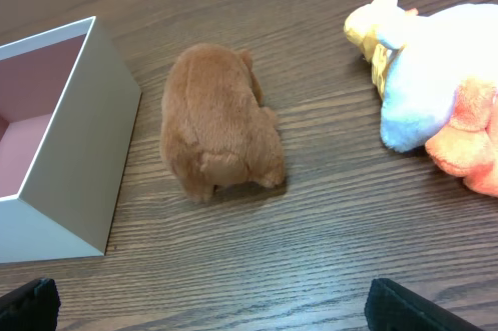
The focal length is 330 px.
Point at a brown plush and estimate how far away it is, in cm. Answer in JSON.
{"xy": [218, 126], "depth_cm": 20.4}
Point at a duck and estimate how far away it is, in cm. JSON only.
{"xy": [446, 85], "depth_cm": 18.1}
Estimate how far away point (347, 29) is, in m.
0.26
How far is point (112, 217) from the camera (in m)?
0.28
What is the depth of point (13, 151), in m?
0.37
